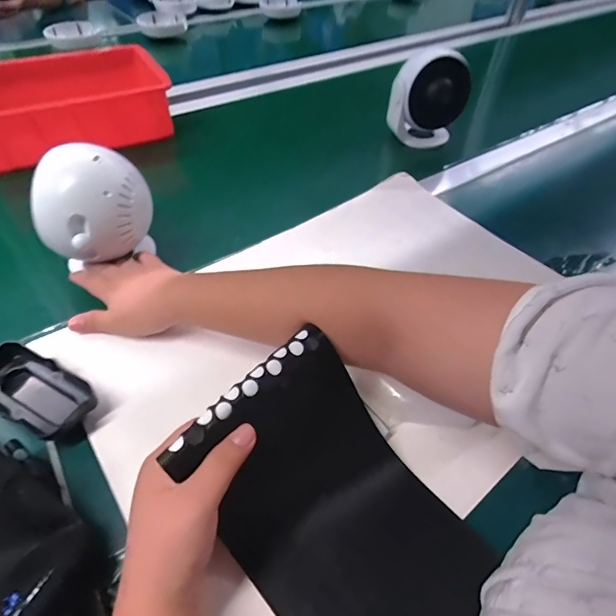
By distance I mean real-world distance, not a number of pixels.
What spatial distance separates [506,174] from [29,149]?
2.450 feet

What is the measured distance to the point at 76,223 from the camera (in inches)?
14.68

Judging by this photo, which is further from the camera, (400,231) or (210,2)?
(210,2)

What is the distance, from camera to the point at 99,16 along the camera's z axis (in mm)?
1281

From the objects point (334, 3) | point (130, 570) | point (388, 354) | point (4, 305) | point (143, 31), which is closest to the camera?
point (130, 570)

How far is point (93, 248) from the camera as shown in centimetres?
39.5

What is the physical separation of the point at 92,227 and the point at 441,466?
37.7 cm

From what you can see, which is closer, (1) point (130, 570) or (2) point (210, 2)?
(1) point (130, 570)

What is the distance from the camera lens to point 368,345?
11.07 inches

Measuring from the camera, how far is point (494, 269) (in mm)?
499

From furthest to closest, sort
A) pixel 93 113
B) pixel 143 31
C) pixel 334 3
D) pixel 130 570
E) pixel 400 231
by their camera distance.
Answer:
pixel 334 3 > pixel 143 31 > pixel 93 113 > pixel 400 231 > pixel 130 570

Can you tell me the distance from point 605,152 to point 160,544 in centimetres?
104.5

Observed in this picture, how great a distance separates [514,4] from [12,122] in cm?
121.4

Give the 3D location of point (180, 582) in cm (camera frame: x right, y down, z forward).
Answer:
(-6.7, 14.5, 21.4)

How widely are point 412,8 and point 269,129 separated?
38.40 inches

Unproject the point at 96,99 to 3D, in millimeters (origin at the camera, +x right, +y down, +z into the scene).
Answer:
(-312, -307, 595)

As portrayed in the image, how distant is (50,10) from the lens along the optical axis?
44.23 inches

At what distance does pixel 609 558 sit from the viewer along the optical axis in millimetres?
182

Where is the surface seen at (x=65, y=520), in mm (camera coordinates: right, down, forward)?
(-156, 137, 260)

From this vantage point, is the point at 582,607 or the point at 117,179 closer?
the point at 582,607

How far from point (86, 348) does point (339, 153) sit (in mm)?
597

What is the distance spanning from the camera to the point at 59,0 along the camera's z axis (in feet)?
3.63

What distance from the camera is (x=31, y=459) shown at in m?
0.31
